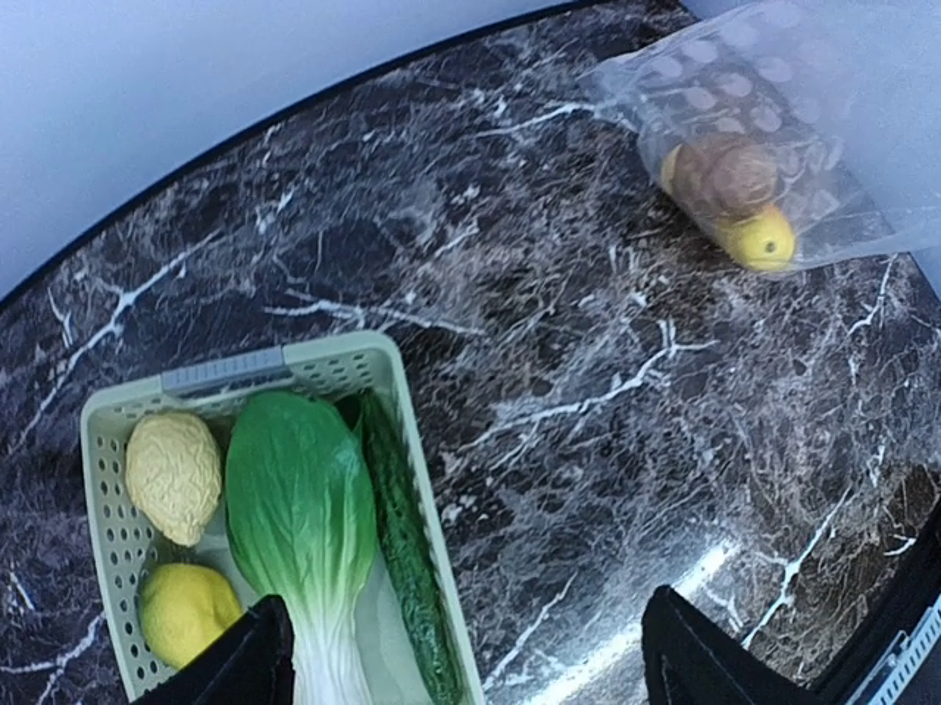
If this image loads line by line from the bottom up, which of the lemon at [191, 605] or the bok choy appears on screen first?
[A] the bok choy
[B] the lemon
[B]
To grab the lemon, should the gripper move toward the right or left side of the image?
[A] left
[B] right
[A]
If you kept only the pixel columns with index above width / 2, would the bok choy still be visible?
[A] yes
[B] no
[B]
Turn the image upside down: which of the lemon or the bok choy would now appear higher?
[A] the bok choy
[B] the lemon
[B]
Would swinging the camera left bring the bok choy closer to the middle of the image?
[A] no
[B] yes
[B]
